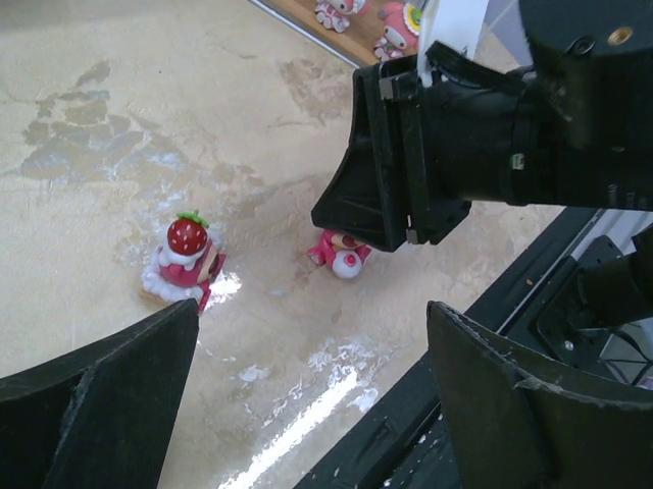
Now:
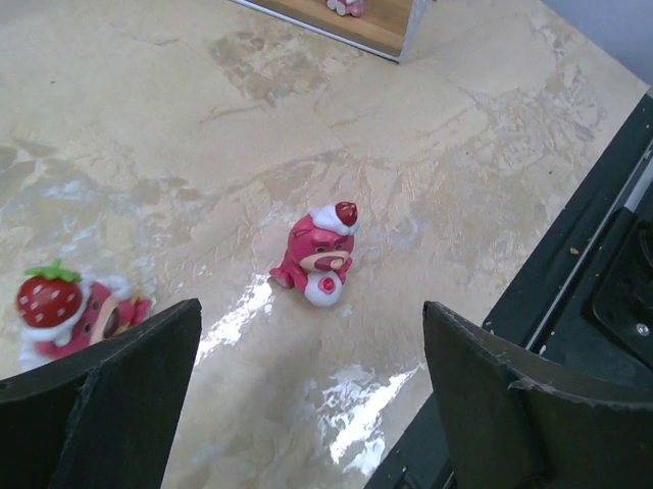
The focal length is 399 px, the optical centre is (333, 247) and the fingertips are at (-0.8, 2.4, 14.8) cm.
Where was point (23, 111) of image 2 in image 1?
[136, 91]
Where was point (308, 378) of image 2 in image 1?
[329, 335]
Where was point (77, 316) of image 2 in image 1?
[202, 252]
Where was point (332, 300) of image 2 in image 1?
[352, 272]
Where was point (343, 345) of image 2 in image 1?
[356, 317]
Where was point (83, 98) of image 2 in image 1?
[181, 89]
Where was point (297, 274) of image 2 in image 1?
[328, 250]
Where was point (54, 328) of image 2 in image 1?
[189, 256]
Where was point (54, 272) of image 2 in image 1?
[197, 218]
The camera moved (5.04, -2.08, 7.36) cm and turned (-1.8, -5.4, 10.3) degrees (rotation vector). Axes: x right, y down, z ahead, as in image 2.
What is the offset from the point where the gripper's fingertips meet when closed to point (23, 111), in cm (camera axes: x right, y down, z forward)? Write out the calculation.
Same point in image 1: (136, 91)
Lens distortion: small
Corrected for the turn = (136, 91) rotated by (1.8, 5.4, -10.3) degrees = (154, 117)
Disparity in x = 154 − 23 = 131 px
Pixels from centre = 154 − 333 = -179 px
Depth = (focal length × move right − pixels from centre × move ahead) ÷ disparity = (399 × 5.04 − (-179) × 7.36) ÷ 131 = (2010.96 − (-1317.44)) ÷ 131 = 3328.4 ÷ 131 = 25.4 cm
Right of the camera ≈ -20.0 cm
Down from the camera ≈ -8.8 cm
From the fingertips = (right, down, depth) − fingertips = (-20.0, -8.8, 25.4) − (-0.8, 2.4, 14.8) = (-19.2, -11.2, 10.6) cm
Between the fingers? no
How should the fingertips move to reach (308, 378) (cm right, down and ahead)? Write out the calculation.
Same point in image 1: (329, 335)
Lens distortion: small
Corrected for the turn = (329, 335) rotated by (1.8, 5.4, -10.3) degrees = (381, 318)
Disparity in x = 381 − 308 = 73 px
Pixels from centre = 381 − 333 = 48 px
Depth = (focal length × move right − pixels from centre × move ahead) ÷ disparity = (399 × 5.04 − 48 × 7.36) ÷ 73 = (2010.96 − 353.28) ÷ 73 = 1657.68 ÷ 73 = 22.7 cm
Right of the camera = (x − centre x) × depth ÷ focal length = (308 − 333) × 22.7 ÷ 399 = -1.4 cm
Down from the camera = (y − centre y) × depth ÷ focal length = (378 − 247) × 22.7 ÷ 399 = 7.5 cm
From the fingertips = (right, down, depth) − fingertips = (-1.4, 7.5, 22.7) − (-0.8, 2.4, 14.8) = (-0.6, 5.1, 7.9) cm
Between the fingers? no
